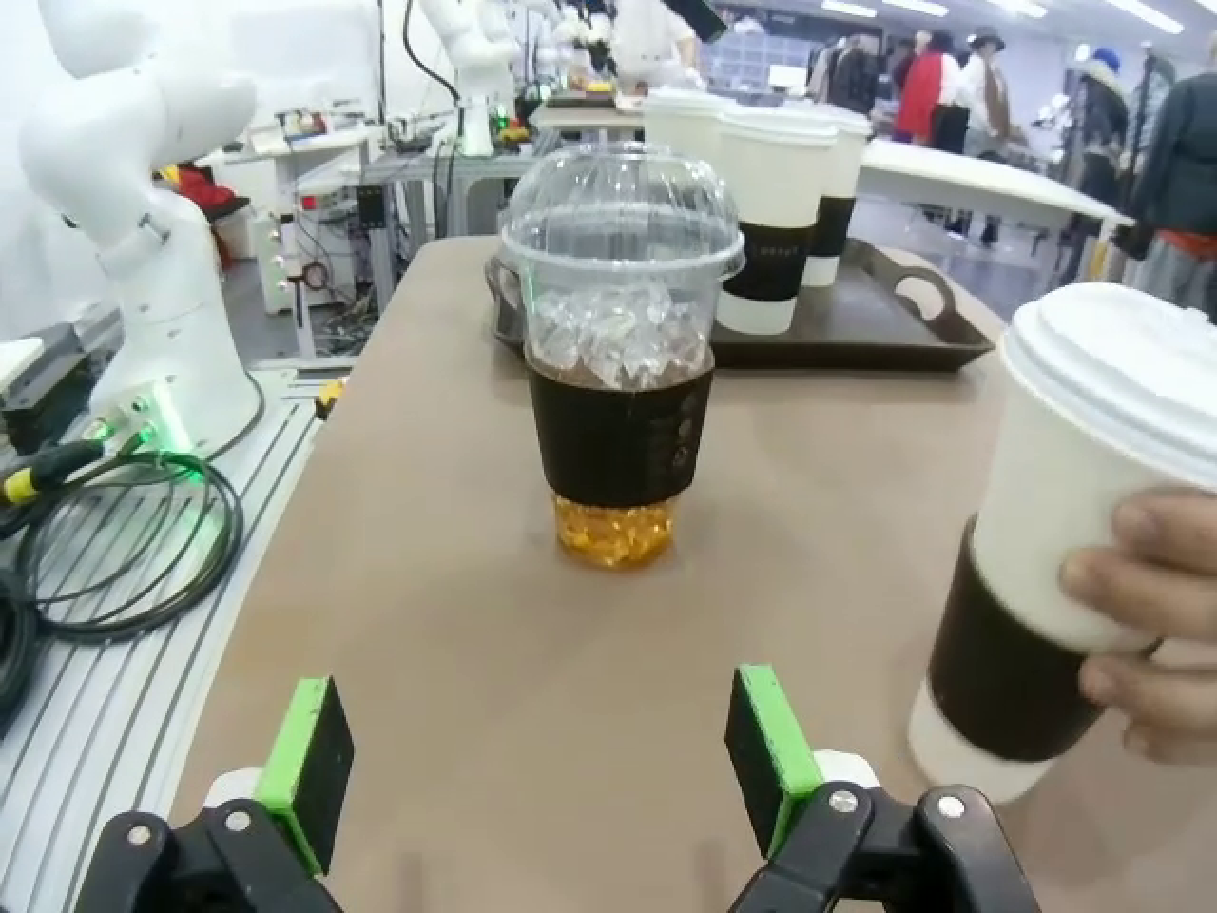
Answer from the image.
The width of the iced coffee is 0.074m.
